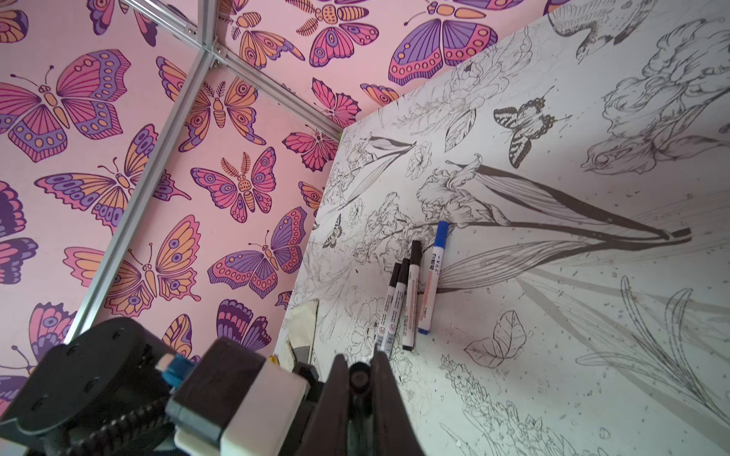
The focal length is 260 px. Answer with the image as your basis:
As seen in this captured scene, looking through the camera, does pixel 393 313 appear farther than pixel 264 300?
No

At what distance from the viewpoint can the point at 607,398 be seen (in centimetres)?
18.4

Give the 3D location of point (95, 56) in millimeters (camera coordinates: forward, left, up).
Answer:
(534, 547, 323)

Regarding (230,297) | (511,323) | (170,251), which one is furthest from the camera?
(230,297)

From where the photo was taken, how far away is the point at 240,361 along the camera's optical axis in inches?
4.40

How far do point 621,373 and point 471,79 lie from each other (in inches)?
15.04

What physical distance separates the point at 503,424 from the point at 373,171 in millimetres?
432

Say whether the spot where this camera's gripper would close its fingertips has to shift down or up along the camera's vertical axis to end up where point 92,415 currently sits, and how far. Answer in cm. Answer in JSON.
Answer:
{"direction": "down", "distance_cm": 4.2}

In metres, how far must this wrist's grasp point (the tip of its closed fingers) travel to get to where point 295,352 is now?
0.523

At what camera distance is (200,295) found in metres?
0.640

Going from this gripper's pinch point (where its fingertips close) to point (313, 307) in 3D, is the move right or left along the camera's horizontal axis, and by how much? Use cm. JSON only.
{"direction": "left", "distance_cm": 9.6}

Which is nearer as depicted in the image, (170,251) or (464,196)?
(464,196)

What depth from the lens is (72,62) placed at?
1.692ft

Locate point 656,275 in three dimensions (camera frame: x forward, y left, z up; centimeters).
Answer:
(18.4, -21.4, -3.6)

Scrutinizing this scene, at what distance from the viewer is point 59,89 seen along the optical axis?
508mm

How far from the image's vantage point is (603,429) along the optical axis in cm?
18.0

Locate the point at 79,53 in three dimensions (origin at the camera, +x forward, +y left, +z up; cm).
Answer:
(52.1, 56.7, 32.1)

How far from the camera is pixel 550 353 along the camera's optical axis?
21.7 centimetres

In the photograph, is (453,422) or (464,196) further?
(464,196)

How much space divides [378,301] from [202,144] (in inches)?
22.20

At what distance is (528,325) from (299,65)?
2.140ft

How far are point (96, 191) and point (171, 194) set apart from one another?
129 millimetres

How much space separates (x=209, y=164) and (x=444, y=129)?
564 mm

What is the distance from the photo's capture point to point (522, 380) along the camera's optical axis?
0.227 m

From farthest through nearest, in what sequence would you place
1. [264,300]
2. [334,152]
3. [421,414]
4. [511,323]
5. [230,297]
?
[334,152] > [264,300] > [230,297] > [421,414] > [511,323]

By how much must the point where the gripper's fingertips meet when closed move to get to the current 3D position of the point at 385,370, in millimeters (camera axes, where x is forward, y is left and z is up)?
(-13, -10, 7)

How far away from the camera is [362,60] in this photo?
0.534 m
